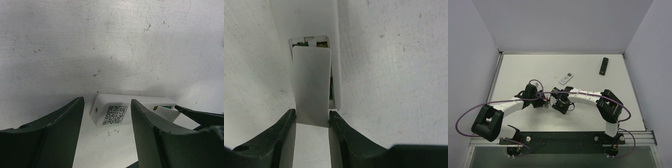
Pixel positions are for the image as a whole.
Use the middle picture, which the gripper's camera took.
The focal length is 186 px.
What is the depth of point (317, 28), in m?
0.102
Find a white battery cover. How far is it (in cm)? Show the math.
Location: (312, 84)
Edges: (292, 85), (330, 87)
Size in the image = sqrt((330 - 292)**2 + (87 - 85)**2) = 38 px
True size ~ 2.6 cm
Distance from the camera = focal length * true size / size in the image = 186 * 2.6 / 38 = 12.7 cm
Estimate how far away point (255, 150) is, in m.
0.069
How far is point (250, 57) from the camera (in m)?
0.141
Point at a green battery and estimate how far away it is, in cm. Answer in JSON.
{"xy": [331, 91], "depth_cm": 13.0}
